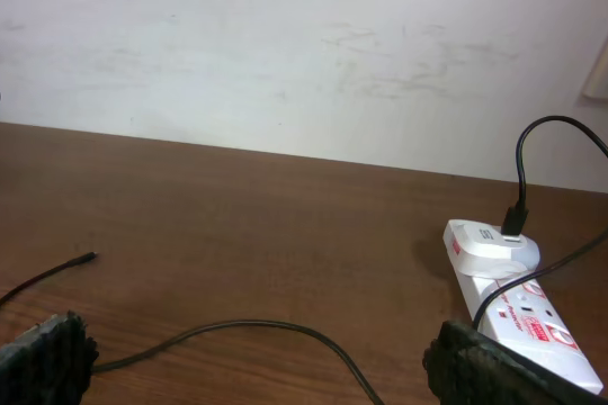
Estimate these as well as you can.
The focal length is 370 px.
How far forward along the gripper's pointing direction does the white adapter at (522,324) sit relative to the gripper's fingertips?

Close to 15.0 centimetres.

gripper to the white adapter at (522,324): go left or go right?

Hmm, right.

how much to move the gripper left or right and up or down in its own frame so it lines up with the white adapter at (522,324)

It's 20.4 centimetres right and 13.6 centimetres down in the gripper's frame.

